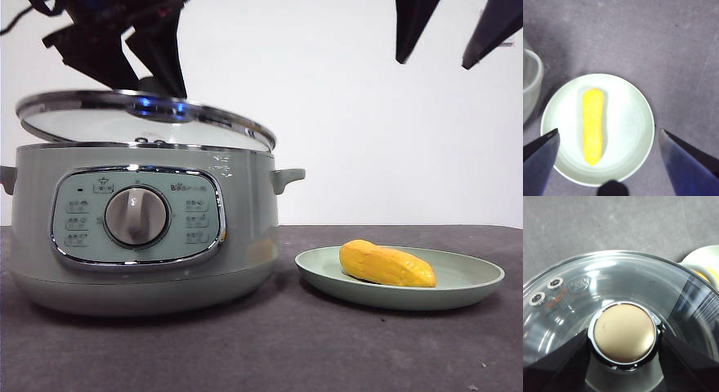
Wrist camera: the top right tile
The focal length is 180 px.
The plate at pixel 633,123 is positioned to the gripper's right.
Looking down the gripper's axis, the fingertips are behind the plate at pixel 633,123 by 0.194 meters.
